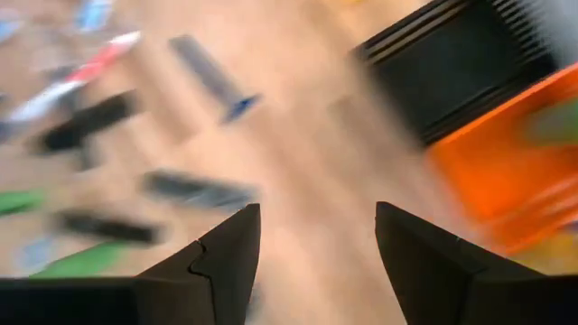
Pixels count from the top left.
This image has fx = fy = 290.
The horizontal offset in the image from the tool tip to the orange bin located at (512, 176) is 21.6cm to the right.
The orange bin lies at roughly 30.0cm from the camera.
